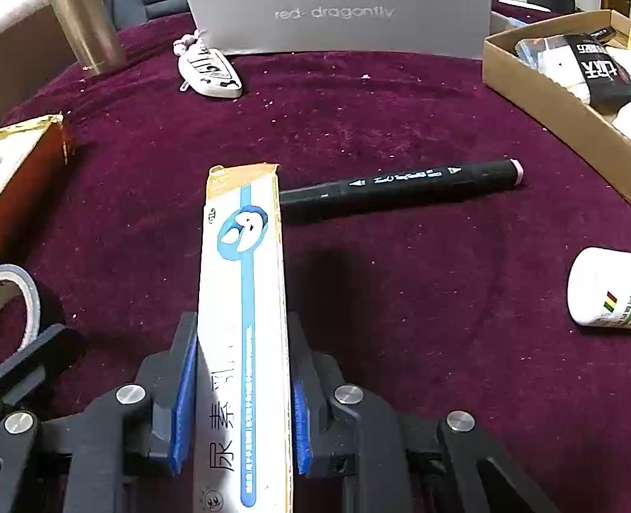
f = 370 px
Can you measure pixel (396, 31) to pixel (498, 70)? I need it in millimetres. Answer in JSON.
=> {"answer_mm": 100}
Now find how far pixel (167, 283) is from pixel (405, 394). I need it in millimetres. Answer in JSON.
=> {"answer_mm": 125}
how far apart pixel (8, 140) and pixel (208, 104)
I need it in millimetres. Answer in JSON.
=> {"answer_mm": 204}
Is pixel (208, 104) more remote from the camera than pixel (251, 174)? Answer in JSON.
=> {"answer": true}
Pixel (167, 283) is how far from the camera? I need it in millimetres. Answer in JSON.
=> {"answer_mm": 178}
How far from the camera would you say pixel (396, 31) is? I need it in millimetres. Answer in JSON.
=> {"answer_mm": 280}
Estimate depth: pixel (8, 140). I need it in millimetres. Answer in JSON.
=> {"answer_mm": 252}
